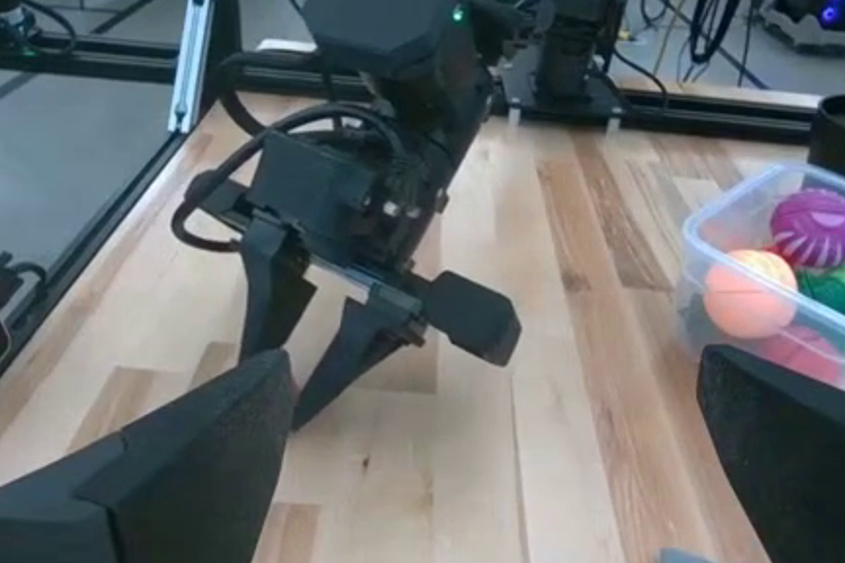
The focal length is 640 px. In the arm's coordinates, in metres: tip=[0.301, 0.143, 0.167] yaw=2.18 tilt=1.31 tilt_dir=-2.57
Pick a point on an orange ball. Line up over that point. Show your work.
Orange ball: at (750, 290)
Going straight down, the gripper lands: below the picture
Error right in the picture ≈ 0.169 m
Error up in the picture ≈ 0.185 m
Picture right, in the arm's axes = (cos(yaw), sin(yaw)) = (cos(2.18), sin(2.18)) = (-0.572, 0.820)
Picture up, in the arm's axes = (-sin(yaw), cos(yaw)) = (-0.820, -0.572)
Move = error right × picture right + error up × picture up = 0.169 × (-0.572, 0.820) + 0.185 × (-0.820, -0.572) = (-0.248, 0.033) m
New position = tip + move = (0.301, 0.143) + (-0.248, 0.033) = (0.053, 0.176) m
Length of the move = √((-0.248)² + 0.033²) = 0.250 m
Lined up to begin with (within 0.02 m)? 0.250 ≥ 0.02, so no
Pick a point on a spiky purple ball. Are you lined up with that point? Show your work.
Spiky purple ball: at (816, 225)
Going straight down, the gripper lands: below the picture
Error right in the picture ≈ 0.250 m
Error up in the picture ≈ 0.268 m
Picture right, in the arm's axes = (cos(yaw), sin(yaw)) = (cos(2.18), sin(2.18)) = (-0.572, 0.820)
Picture up, in the arm's axes = (-sin(yaw), cos(yaw)) = (-0.820, -0.572)
Move = error right × picture right + error up × picture up = 0.250 × (-0.572, 0.820) + 0.268 × (-0.820, -0.572) = (-0.363, 0.052) m
New position = tip + move = (0.301, 0.143) + (-0.363, 0.052) = (-0.062, 0.195) m
Length of the move = √((-0.363)² + 0.052²) = 0.367 m
Lined up (within 0.02 m)? 0.367 ≥ 0.02, so no
